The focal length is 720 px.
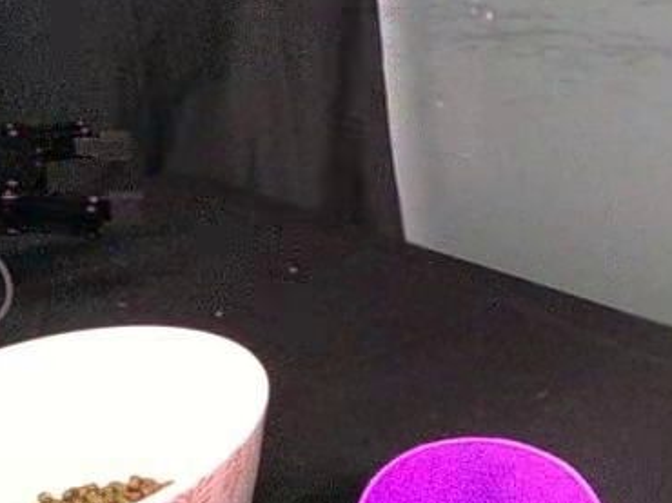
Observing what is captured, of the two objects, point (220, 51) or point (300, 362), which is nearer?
point (300, 362)

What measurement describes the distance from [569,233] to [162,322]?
20.67 inches

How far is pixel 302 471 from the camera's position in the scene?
339 mm

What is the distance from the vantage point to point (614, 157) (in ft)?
2.497

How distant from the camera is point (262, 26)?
3.162 feet

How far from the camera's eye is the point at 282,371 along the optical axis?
42.7cm

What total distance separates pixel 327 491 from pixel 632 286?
577mm

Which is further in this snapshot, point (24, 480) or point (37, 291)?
point (37, 291)

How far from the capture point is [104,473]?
0.305 meters

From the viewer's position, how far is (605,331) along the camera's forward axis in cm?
42.5

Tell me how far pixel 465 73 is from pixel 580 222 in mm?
246

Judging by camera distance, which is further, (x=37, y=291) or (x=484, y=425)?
(x=37, y=291)

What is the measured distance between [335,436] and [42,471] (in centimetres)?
13.4

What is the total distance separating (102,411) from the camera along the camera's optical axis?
0.302 m

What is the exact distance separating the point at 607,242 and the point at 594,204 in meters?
0.047

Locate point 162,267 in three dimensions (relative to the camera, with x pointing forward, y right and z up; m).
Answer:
(0.605, -0.139, -0.014)

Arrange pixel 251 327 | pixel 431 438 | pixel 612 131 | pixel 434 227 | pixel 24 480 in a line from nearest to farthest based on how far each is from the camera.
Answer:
pixel 24 480
pixel 431 438
pixel 251 327
pixel 612 131
pixel 434 227

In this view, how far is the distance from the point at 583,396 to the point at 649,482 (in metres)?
0.071

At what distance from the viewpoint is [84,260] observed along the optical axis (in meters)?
0.642

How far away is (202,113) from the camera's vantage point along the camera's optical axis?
0.973 m

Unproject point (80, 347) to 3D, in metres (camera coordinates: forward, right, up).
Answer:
(0.300, -0.102, -0.039)

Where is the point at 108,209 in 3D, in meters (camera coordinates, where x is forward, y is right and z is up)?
(0.427, -0.128, 0.023)

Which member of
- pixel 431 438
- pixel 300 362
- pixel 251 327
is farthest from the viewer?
pixel 251 327
